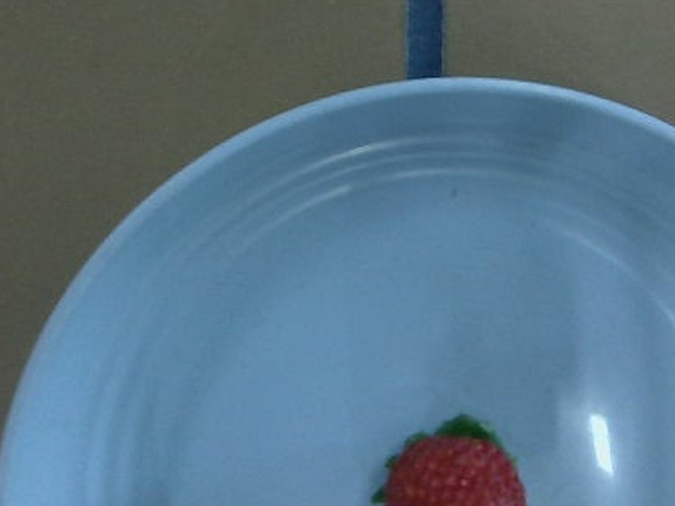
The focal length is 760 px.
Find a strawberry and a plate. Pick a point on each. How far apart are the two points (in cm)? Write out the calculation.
Strawberry: pixel (457, 493), depth ≈ 17.7 cm
Plate: pixel (182, 300), depth ≈ 17.5 cm
Difference across the image ≈ 7.8 cm
Depth difference = 17.7 - 17.5 = 0.2 cm
Total distance = √(difference across the image² + depth difference²) = √(7.8² + 0.2²) = 7.8 cm
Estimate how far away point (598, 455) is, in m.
0.184
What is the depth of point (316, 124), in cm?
16.4
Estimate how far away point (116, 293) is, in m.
0.166
